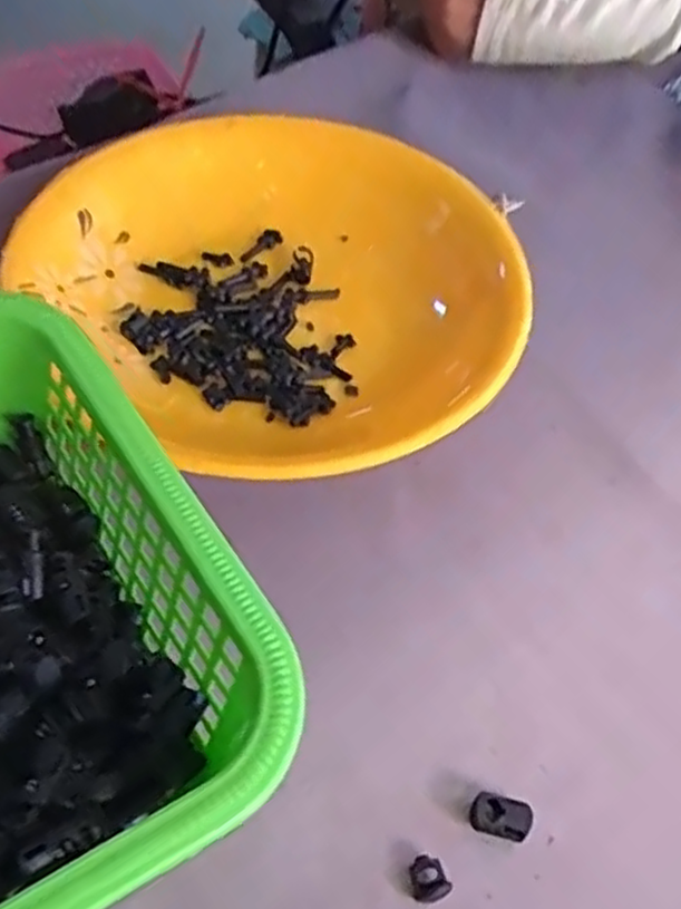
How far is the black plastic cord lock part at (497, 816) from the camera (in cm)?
29.0
